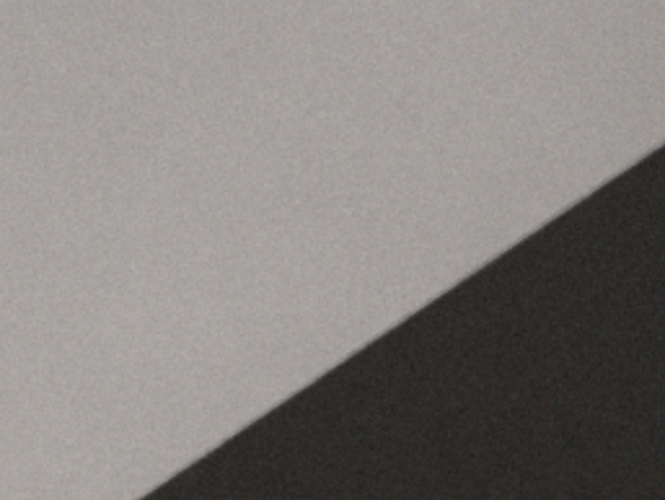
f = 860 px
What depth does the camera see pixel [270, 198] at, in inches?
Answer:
7.1 in.
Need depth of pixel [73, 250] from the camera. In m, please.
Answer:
0.174 m.
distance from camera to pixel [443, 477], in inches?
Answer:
22.9 in.
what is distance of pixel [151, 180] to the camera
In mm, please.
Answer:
174 mm.
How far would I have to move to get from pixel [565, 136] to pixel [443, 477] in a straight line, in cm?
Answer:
42.9 cm.
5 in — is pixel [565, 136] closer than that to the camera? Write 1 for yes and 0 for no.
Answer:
0
